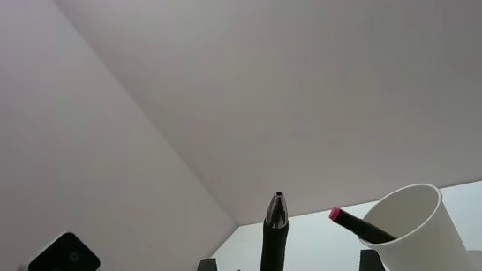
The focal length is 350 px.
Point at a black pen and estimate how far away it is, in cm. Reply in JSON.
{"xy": [275, 225], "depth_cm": 15.0}
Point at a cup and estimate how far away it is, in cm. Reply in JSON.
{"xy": [428, 256], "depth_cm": 30.8}
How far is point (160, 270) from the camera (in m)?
0.811
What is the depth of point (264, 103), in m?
0.647
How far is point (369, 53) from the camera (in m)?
0.475
